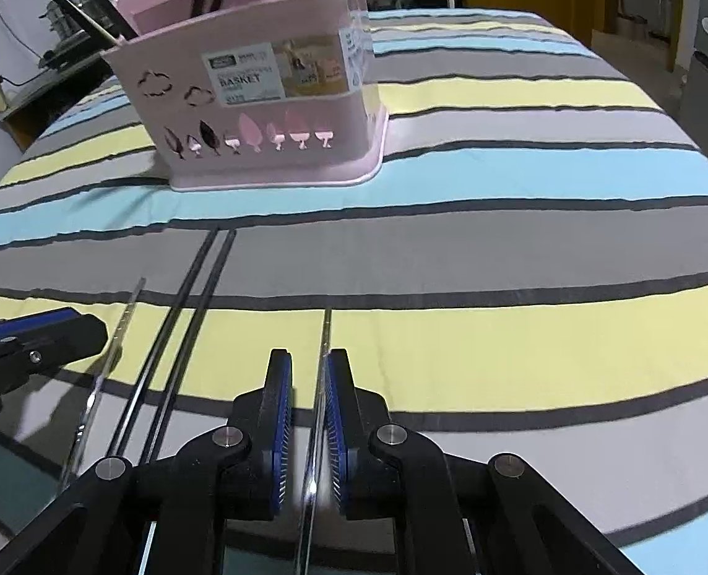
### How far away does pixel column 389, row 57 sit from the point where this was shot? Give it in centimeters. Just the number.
30.0

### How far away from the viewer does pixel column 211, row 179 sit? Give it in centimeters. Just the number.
22.3

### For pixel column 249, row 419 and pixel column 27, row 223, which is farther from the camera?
pixel column 27, row 223

